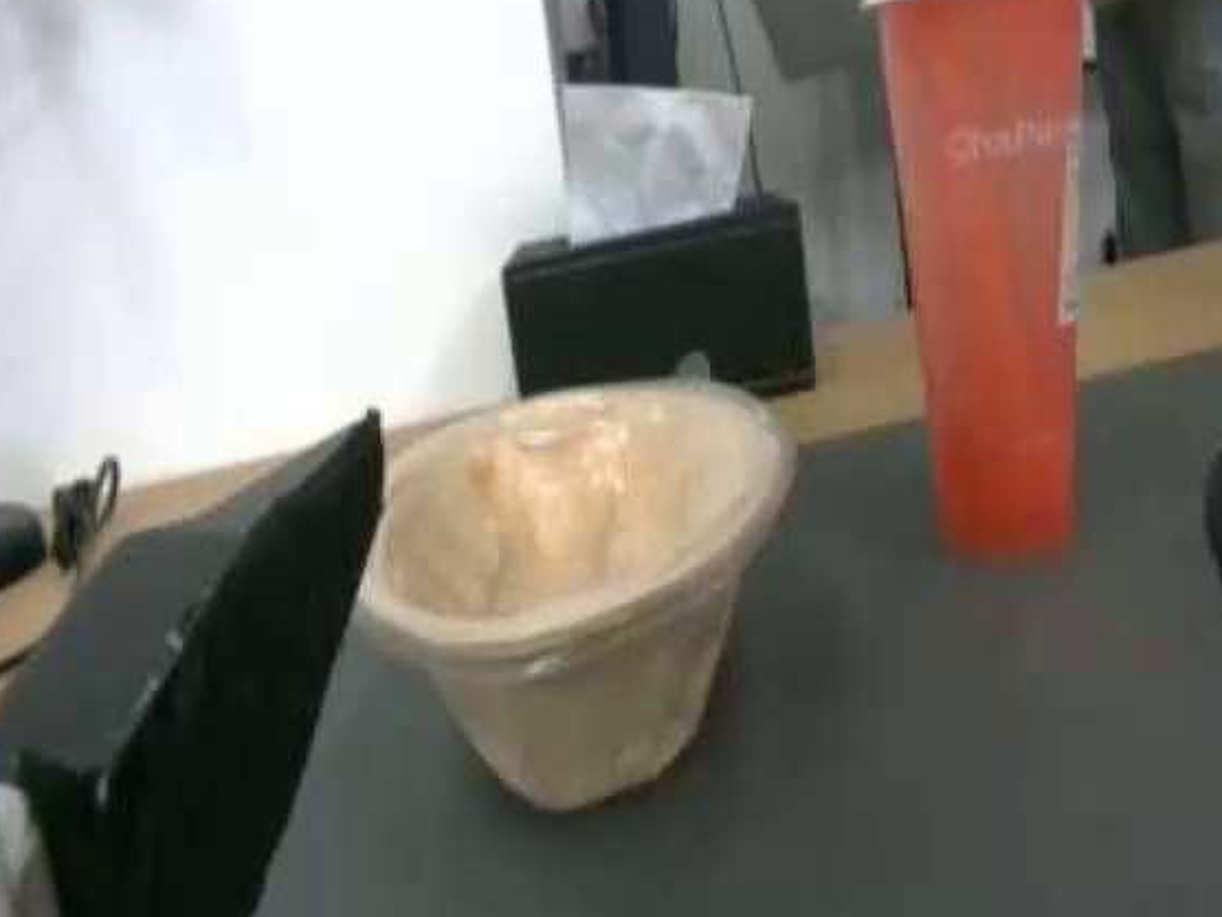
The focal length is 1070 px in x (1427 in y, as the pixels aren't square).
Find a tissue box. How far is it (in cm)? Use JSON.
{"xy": [612, 311], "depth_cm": 68.2}
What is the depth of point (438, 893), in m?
0.319
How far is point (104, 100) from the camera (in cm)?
78.2
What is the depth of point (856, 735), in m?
0.351
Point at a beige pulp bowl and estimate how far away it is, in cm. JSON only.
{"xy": [568, 542], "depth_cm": 43.4}
